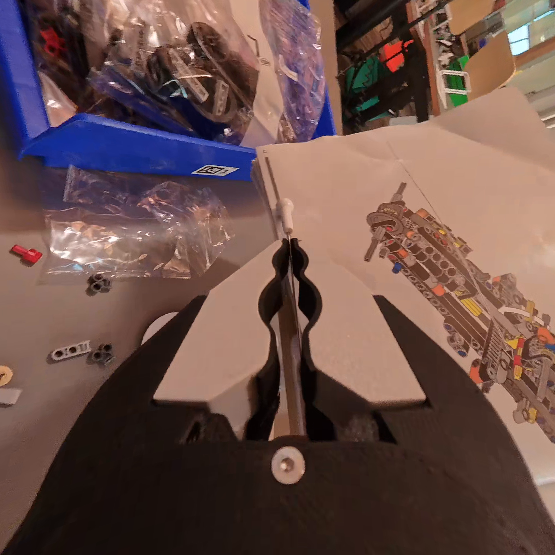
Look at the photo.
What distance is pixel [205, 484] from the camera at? 4.9 centimeters
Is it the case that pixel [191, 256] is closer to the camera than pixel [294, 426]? no
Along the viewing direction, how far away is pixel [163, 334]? 8.2 centimeters
